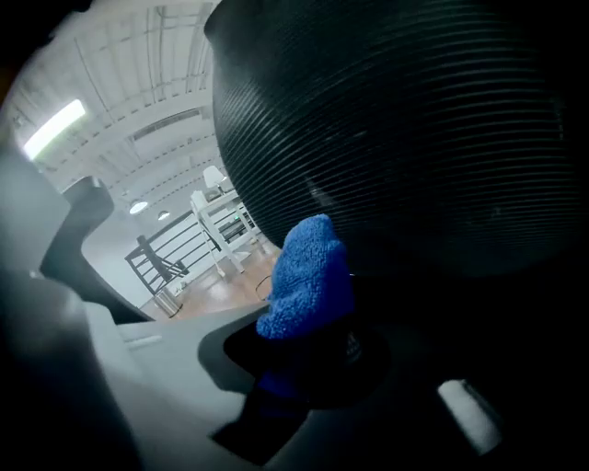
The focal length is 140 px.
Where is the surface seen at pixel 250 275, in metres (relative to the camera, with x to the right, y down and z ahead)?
(-0.429, 0.389, 1.221)

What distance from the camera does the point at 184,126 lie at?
181.2 cm

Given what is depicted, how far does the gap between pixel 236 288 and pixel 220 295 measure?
19.3 centimetres

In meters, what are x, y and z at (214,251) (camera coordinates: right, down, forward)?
(-1.400, 0.308, 2.157)

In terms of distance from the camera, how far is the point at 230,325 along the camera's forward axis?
0.061 meters

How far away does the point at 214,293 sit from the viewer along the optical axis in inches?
45.89

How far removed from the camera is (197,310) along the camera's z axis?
1012mm

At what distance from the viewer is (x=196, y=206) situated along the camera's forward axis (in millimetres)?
1171

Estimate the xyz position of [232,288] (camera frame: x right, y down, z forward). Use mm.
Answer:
(-578, 490, 1129)

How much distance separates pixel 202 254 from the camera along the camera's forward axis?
2.052 metres

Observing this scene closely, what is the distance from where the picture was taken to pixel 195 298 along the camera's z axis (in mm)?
1254

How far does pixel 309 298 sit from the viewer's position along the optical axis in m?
0.070

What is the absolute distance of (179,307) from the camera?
121.6 cm

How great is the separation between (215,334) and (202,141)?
14.553ft
